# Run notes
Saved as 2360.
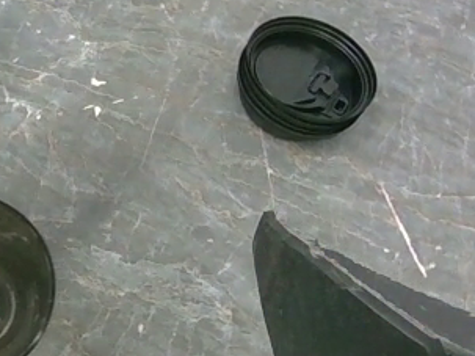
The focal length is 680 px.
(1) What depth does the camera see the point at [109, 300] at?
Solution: 415 mm
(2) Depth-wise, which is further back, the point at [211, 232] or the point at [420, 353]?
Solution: the point at [211, 232]
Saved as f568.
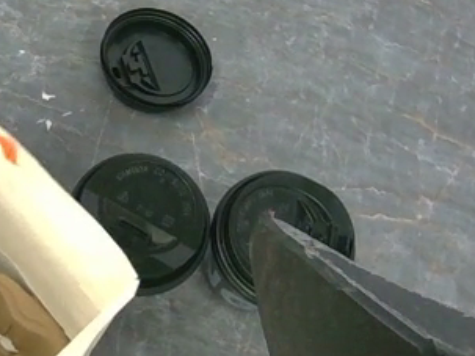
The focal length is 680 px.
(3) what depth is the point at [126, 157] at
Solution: 423 mm
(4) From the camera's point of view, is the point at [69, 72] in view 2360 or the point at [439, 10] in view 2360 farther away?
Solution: the point at [439, 10] in view 2360
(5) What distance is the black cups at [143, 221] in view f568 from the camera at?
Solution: 412 mm
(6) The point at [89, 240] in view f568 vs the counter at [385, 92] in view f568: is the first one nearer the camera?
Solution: yes
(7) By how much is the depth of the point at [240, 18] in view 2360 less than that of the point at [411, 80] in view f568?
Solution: 87 mm
